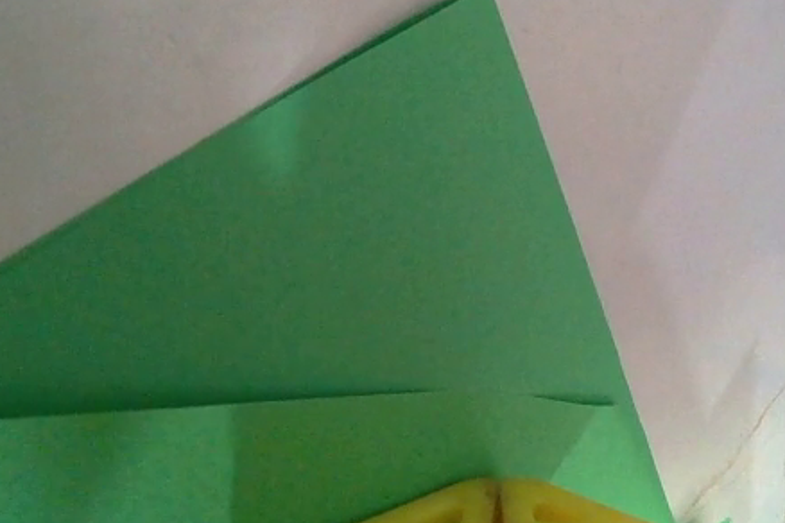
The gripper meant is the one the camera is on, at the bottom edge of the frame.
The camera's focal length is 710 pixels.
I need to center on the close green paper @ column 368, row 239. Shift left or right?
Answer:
Left.
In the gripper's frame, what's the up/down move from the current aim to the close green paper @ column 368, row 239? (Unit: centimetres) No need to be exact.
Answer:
4 cm up.
